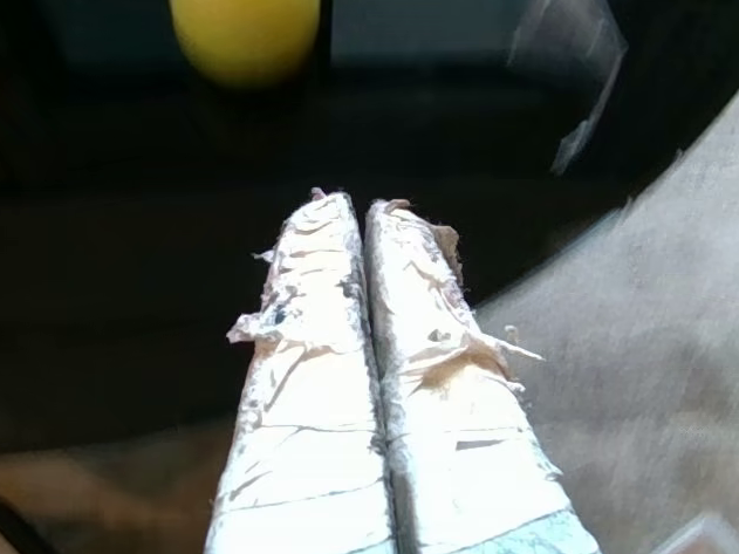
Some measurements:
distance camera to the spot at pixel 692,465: 74.0 centimetres.
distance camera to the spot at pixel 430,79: 36.5 centimetres.
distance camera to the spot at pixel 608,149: 35.8 centimetres.
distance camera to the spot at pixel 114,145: 33.9 centimetres.
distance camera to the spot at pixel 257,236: 32.7 centimetres.
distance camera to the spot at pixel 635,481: 73.1 centimetres.
